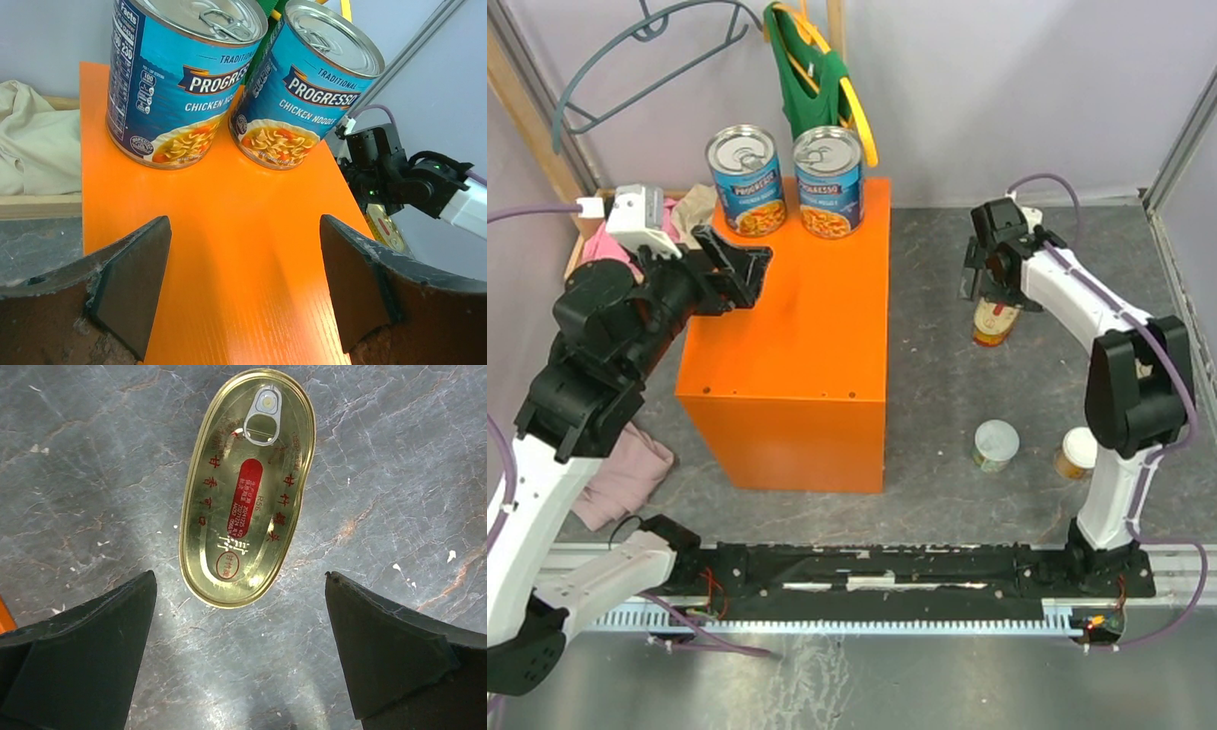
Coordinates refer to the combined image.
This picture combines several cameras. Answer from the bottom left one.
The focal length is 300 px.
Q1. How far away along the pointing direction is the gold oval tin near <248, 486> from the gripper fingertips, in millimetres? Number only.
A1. 65

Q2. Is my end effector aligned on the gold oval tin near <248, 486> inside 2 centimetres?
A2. yep

